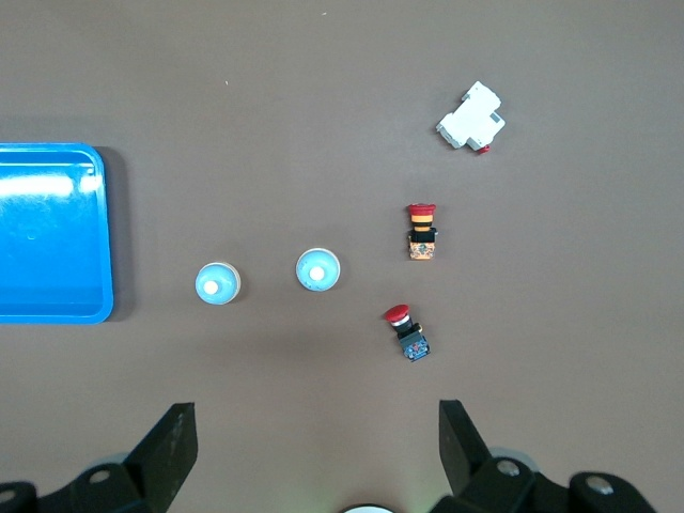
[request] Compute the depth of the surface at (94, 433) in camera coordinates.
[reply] Its depth is about 26.3 in.
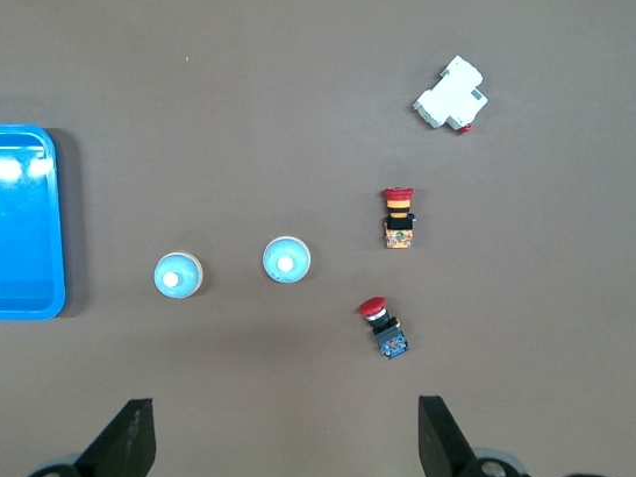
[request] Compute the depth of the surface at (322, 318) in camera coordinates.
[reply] Its depth is about 24.7 in.
